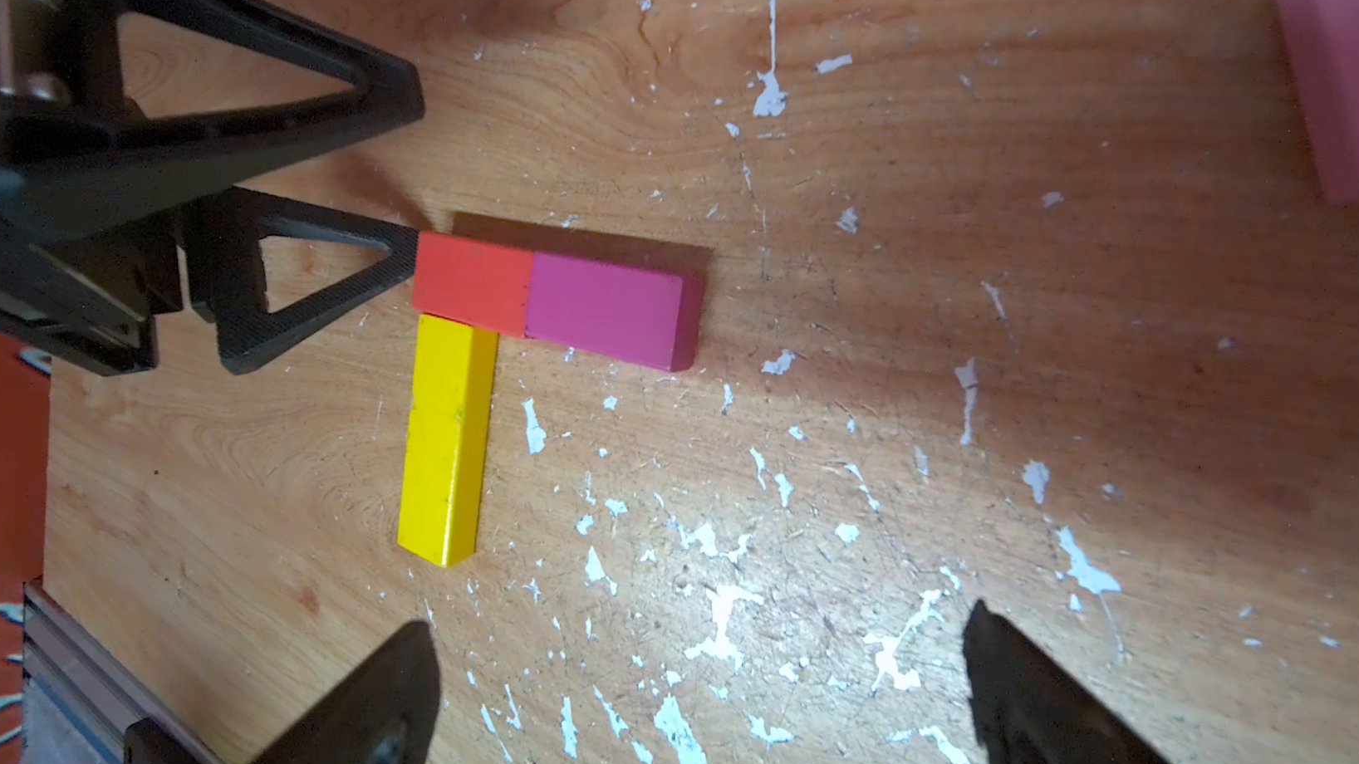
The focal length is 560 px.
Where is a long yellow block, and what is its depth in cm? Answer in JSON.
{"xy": [456, 350], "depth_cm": 21.9}
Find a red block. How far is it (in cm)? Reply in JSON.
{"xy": [473, 277], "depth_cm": 21.2}
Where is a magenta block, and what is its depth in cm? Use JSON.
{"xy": [622, 312], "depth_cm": 18.1}
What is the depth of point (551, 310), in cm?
19.5
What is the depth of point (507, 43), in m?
0.23
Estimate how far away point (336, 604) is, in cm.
27.2
